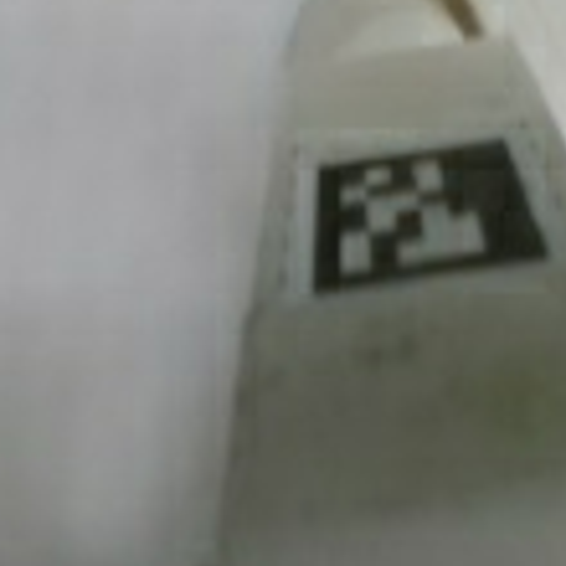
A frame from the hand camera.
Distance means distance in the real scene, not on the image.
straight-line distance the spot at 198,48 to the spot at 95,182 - 2.2cm.
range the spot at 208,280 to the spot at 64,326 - 2.5cm.
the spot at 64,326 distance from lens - 15.1cm.
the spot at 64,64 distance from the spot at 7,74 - 0.9cm.
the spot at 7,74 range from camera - 14.1cm.
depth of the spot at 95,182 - 14.5cm.
